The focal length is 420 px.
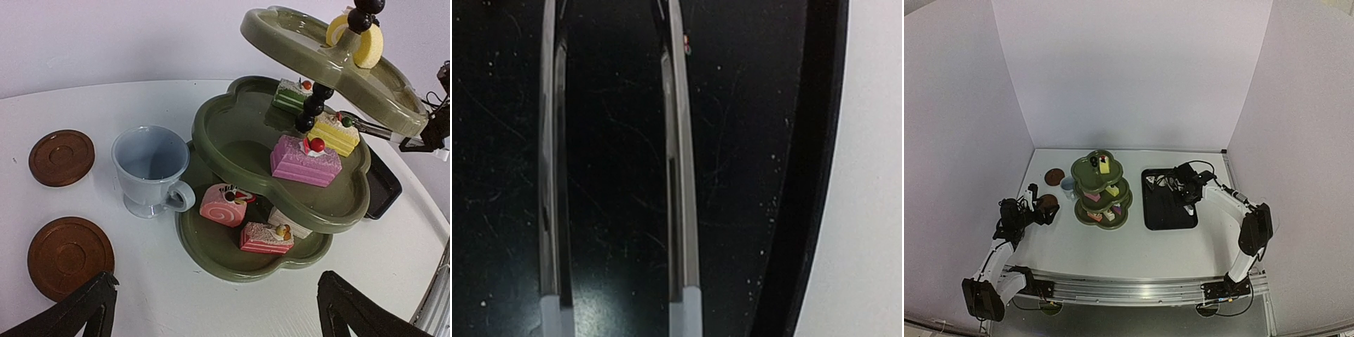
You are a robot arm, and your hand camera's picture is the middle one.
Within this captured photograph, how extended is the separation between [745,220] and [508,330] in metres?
0.138

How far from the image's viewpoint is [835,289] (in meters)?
0.224

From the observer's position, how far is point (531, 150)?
198mm

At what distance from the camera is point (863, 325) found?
0.746 ft

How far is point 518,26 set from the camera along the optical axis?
0.647ft

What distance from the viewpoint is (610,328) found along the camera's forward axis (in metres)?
0.203

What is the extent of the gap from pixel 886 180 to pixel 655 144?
140 mm

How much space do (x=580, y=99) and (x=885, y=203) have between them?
18.4cm

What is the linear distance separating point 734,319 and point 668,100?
0.395ft

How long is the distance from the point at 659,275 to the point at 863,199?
0.414 feet

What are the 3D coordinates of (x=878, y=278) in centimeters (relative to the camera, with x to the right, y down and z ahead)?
(12.5, 6.4, 22.9)

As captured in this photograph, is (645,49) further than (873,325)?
No

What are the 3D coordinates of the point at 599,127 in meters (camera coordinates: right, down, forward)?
(-0.038, -0.021, 0.203)

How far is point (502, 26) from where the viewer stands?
196mm

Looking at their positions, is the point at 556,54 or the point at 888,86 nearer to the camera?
the point at 556,54

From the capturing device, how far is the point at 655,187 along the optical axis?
0.681 ft

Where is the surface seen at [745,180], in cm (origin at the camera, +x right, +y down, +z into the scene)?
(3.6, 0.6, 21.5)

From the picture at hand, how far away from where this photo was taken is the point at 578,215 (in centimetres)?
20.1

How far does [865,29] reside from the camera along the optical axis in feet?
0.754

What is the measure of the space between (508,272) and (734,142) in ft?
0.441

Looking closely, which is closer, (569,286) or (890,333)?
(569,286)
